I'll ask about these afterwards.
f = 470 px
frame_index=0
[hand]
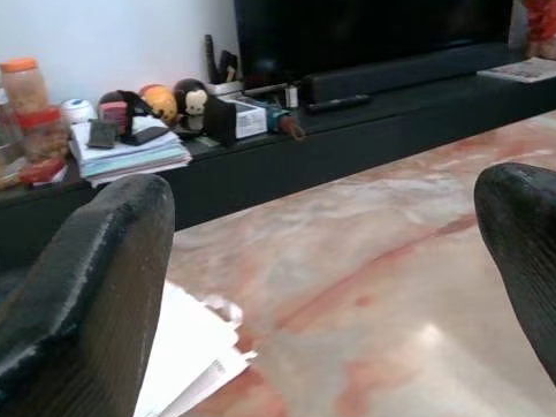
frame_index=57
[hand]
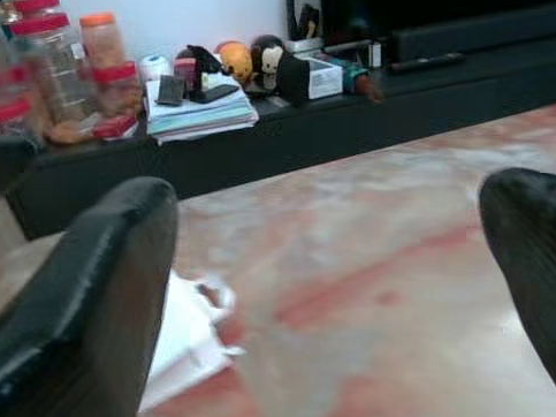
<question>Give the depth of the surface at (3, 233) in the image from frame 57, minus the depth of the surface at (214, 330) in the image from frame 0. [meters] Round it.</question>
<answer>0.62 meters</answer>
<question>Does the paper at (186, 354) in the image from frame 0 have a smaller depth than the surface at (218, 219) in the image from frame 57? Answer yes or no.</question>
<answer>yes</answer>
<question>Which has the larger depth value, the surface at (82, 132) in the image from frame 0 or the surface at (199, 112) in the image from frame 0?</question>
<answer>the surface at (199, 112) in the image from frame 0</answer>
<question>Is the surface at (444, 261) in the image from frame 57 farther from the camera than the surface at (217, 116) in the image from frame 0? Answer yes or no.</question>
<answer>no</answer>
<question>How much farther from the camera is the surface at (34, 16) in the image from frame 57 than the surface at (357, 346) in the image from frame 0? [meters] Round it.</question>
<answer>0.70 meters</answer>
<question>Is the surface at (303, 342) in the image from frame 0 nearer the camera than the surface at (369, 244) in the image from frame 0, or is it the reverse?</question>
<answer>the surface at (303, 342) in the image from frame 0</answer>
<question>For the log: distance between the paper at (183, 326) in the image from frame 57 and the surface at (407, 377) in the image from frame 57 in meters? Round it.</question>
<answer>approx. 0.11 meters</answer>
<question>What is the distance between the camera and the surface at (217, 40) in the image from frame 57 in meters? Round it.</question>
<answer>approx. 1.25 meters</answer>
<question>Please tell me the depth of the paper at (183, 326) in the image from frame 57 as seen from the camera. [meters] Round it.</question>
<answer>approx. 0.23 meters</answer>
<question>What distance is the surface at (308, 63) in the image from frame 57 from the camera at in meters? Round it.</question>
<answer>approx. 0.95 meters</answer>
